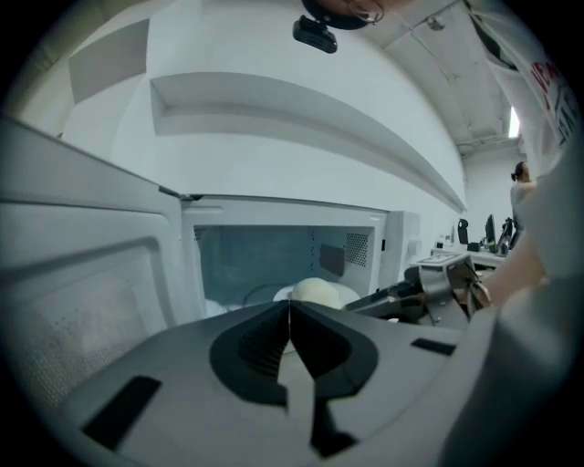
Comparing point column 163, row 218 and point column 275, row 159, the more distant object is point column 275, row 159.
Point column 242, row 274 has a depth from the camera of 15.2 inches.
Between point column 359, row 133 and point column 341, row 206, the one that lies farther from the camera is point column 359, row 133.
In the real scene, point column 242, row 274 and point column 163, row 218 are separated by 13.1 inches, point to point.
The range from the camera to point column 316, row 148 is 20.9 inches.
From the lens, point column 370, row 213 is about 8.5 inches away.
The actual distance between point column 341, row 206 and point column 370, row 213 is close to 2.7 inches.
